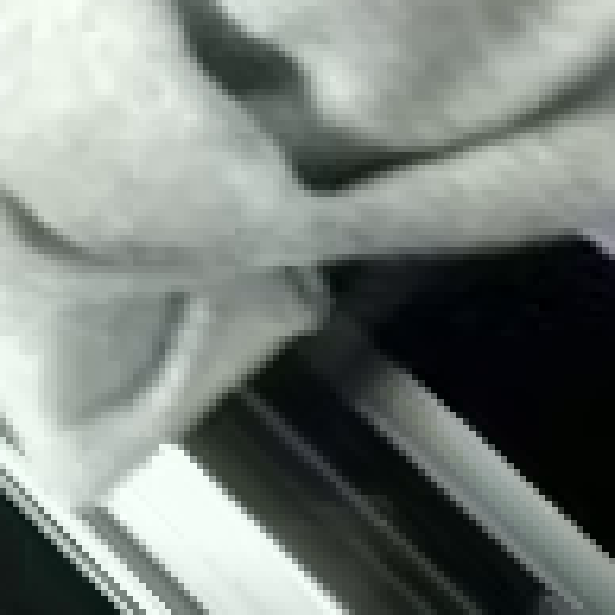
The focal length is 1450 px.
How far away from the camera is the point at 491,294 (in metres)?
0.222

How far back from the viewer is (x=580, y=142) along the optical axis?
0.195m

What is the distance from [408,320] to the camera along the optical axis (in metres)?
0.230

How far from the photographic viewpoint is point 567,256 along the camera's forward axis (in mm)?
215

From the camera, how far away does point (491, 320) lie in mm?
224

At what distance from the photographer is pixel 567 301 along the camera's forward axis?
217 millimetres
